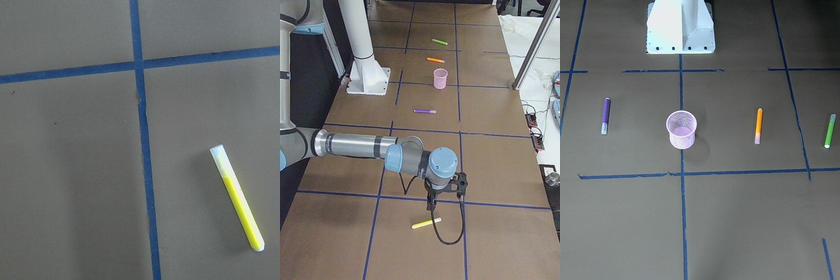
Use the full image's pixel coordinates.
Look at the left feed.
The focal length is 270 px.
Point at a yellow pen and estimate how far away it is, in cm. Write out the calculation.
Pixel: (237, 198)
Edges: (216, 147), (260, 251)
Size in the image = sqrt((260 - 216)**2 + (251 - 147)**2) = 113 px
Physical size ~ 13.7 cm
Distance from the camera = focal length * physical size / size in the image = 270 * 13.7 / 113 = 32.7 cm
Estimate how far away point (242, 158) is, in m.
0.319
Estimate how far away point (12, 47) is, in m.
0.329
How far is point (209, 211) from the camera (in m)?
0.327
